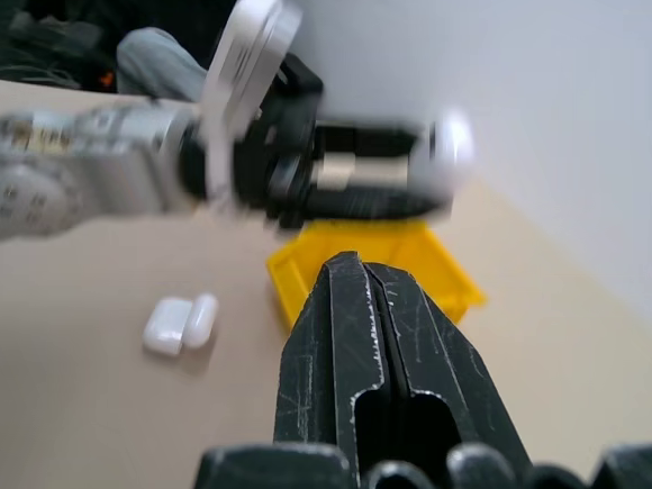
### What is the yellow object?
It is an open plastic bin.

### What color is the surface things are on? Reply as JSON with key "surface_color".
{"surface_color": "beige"}

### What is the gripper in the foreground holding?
Nothing that can be seen

### Give the depth of the point at x=236, y=204 relative to the camera. Answer in centimetres. Format: JSON
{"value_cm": 24.7}

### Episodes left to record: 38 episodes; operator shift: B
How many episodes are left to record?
38 episodes

